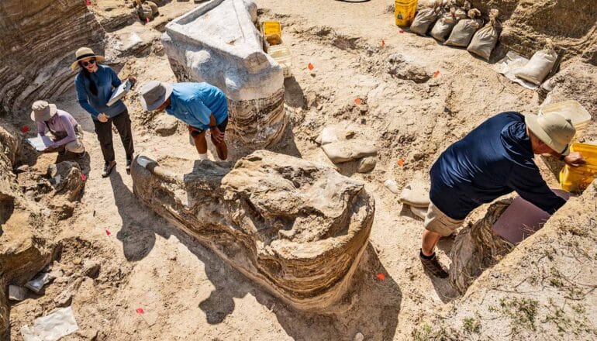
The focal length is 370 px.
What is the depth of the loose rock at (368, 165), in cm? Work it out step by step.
Opposite edges: (357, 165), (375, 165)
True size ≈ 23.6 cm
Apparent size = 375 - 357 = 18 px
Depth = focal length × true size / apparent size = 370 × 23.6 / 18 = 485.1 cm
